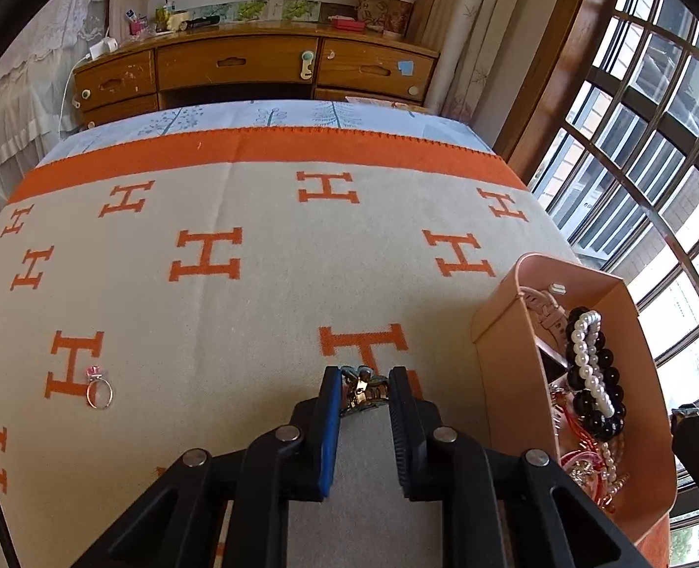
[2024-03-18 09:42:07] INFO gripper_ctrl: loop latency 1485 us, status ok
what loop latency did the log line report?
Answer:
the loop latency was 1485 us.
Can you tell how far the blanket @ (263, 311) is from the camera in cm? Digits only.
Answer:
15.8
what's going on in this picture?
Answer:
a gripper is holding a small shiny piece of jewelry over a cream and orange cloth with an h pattern, with a ring on the left and a pinkish bin of jewelry on the right.
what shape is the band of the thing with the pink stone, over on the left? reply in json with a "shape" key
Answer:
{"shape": "round"}
Compared with the spot @ (362, 390), is the surface at (319, 234) farther from the camera?
Answer:
yes
